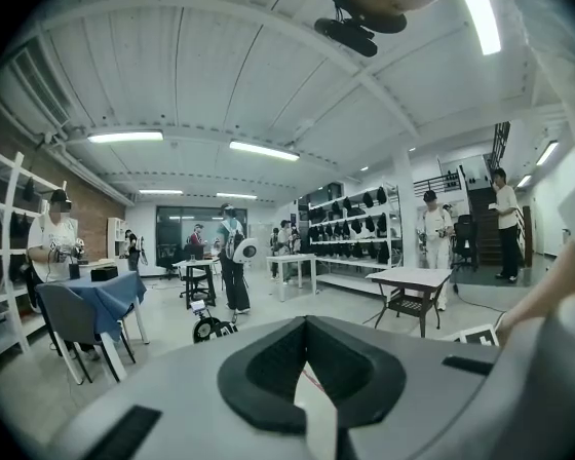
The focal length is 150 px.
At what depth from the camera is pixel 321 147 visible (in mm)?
2779

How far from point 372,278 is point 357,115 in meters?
2.251

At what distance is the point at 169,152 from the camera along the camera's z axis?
2.514 m

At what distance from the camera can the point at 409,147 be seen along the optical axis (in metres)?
1.962

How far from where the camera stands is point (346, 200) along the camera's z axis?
2615 millimetres

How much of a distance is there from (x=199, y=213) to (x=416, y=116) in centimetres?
579.2

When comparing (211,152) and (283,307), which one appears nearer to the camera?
(283,307)

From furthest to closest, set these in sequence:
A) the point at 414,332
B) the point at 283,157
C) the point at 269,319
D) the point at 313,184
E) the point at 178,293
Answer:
the point at 313,184
the point at 178,293
the point at 283,157
the point at 269,319
the point at 414,332

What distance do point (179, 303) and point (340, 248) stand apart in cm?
312.8

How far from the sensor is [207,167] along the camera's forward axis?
3.357 m

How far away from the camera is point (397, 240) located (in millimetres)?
2177

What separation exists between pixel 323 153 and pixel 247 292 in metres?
3.347

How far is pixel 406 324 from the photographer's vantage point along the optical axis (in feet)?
4.308

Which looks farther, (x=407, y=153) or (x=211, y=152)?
(x=211, y=152)

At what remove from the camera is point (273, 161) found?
3287 millimetres

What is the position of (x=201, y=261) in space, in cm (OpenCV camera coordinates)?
(-152.6, 54.2, 255.6)

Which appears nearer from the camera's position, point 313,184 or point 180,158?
point 180,158

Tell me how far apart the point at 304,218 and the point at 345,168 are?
6.691ft

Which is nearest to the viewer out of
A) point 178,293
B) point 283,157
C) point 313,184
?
point 283,157

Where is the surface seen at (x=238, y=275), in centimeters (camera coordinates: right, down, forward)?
(-71.2, 65.6, 215.1)

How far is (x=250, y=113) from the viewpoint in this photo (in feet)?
6.247

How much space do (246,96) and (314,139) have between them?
1375 mm

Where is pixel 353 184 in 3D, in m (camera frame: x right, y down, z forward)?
(2.689, -1.907, 5.873)
